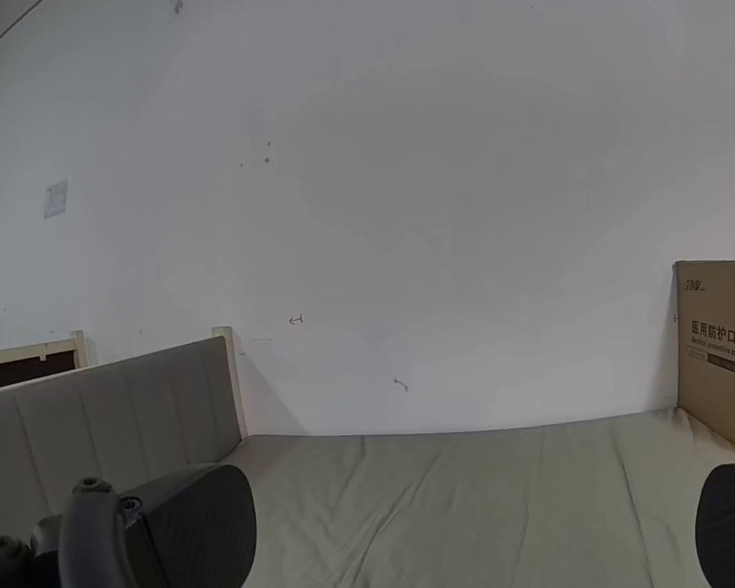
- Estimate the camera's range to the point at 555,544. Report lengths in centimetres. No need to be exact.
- 56cm
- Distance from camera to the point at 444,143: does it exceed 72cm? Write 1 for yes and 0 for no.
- 1
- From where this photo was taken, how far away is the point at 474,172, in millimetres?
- 1170mm
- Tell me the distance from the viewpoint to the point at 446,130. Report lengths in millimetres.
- 1185mm
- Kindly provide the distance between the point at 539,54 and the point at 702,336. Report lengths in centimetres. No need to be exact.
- 108cm
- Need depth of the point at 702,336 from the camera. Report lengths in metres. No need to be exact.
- 0.87m
